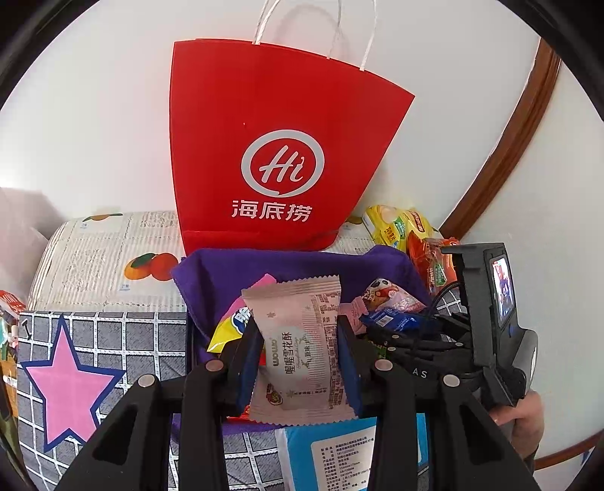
the spot at pixel 280,258 camera range	0.301 m
further back: the purple cloth-lined basket at 234,276 or the spot at pixel 306,106	the purple cloth-lined basket at 234,276
camera-nearest of the light blue pack at 340,453 and the pale pink snack packet at 300,351	the pale pink snack packet
more distant of the blue packet at 393,321 / the red paper bag at 279,151	the blue packet
